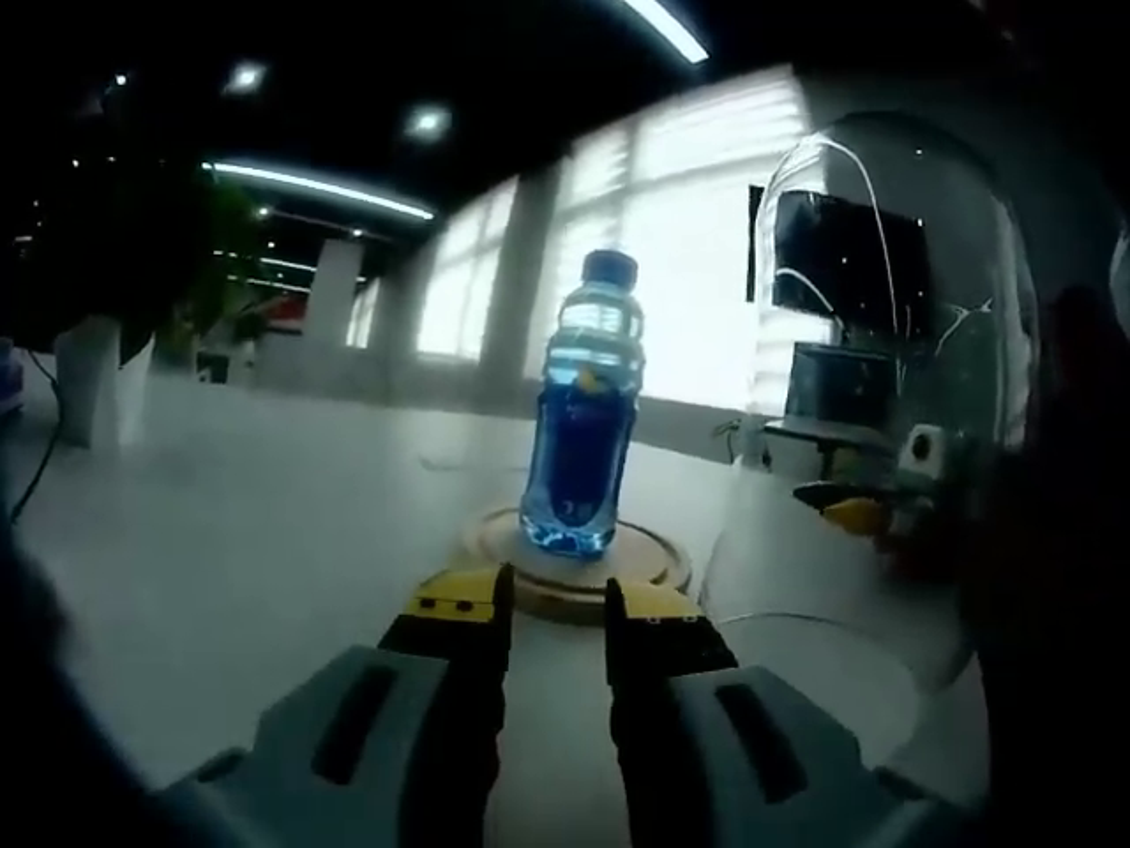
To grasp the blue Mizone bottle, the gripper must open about 62 mm.
